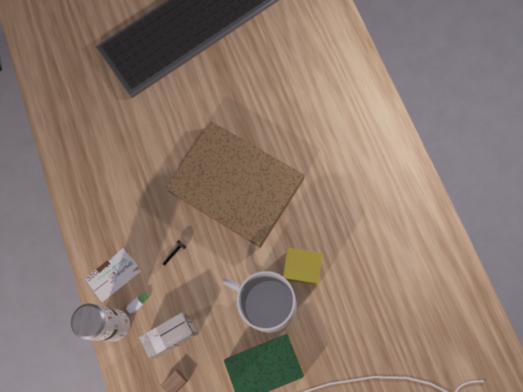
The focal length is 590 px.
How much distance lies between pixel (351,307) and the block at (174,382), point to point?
315 millimetres
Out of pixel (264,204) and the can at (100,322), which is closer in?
The can at (100,322) is closest.
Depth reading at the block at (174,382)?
Around 959 millimetres.
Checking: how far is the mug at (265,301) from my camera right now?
997 millimetres.
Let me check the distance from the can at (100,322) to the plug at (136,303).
Looks like 129 millimetres.
